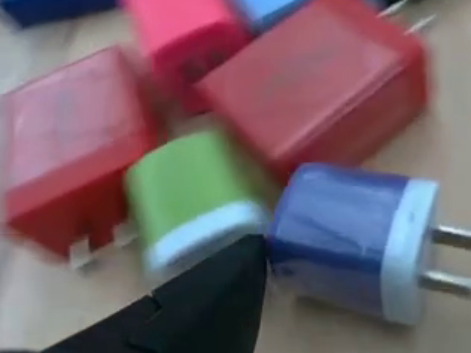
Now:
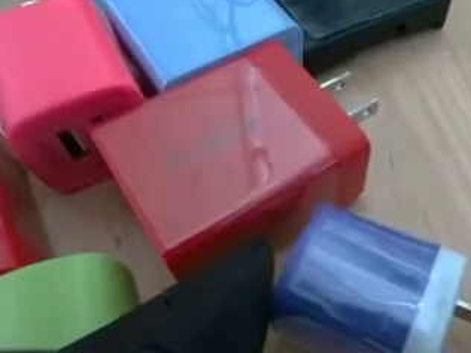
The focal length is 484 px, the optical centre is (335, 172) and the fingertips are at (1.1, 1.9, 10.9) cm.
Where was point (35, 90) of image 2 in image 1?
[164, 28]
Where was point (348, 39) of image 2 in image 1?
out of view
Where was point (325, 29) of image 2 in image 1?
out of view
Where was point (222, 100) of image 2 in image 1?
[305, 30]
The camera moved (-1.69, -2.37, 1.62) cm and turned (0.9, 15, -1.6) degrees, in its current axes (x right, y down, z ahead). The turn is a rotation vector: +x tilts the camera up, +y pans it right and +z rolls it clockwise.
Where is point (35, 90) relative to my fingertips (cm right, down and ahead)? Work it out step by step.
Same point in image 1: (164, 28)
Lens distortion: small
With the camera's turn undone = (164, 28) rotated by (-0.9, -15, 1.6) degrees = (9, 9)
Shift in y = 9 − 90 = -81 px
Pixels from centre = 9 − 172 = -163 px
Depth = (focal length × move down − pixels from centre × move ahead) / shift = (484 × (-2.37) − (-163) × 1.62) / (-81) = (-1147.08 − (-264.06)) / (-81) = -883.02 / (-81) = 10.9 cm
Right of the camera = (x − centre x) × depth / focal length = (35 − 335) × 10.9 / 484 = -6.8 cm
Down from the camera = (y − centre y) × depth / focal length = (90 − 172) × 10.9 / 484 = -1.8 cm
Offset = (right, down, depth) − fingertips = (-6.8, -1.8, 10.9) − (1.1, 1.9, 10.9) = (-7.9, -3.7, 0.0) cm
If I closed now, would that point be between the fingertips? no
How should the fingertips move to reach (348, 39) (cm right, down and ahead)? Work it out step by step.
Same point in image 1: out of view, so can't triangulate
Depth ≈ 15.8 cm
Right of the camera = (x − centre x) × depth / focal length = (348 − 335) × 15.8 / 484 = 0.4 cm
Down from the camera = (y − centre y) × depth / focal length = (39 − 172) × 15.8 / 484 = -4.3 cm
Offset = (right, down, depth) − fingertips = (0.4, -4.3, 15.8) − (1.1, 1.9, 10.9) = (-0.7, -6.2, 4.9) cm
If I closed now, would that point be between the fingertips? no
